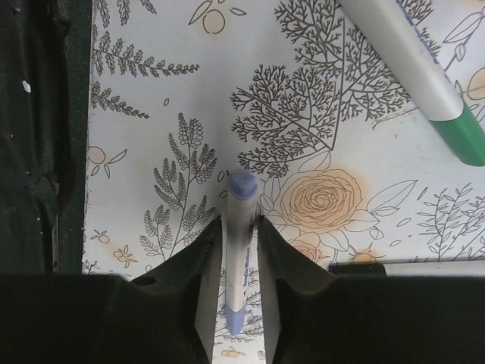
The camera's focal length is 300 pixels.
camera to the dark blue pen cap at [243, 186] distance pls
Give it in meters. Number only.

0.129

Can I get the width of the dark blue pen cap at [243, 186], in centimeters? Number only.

1.2

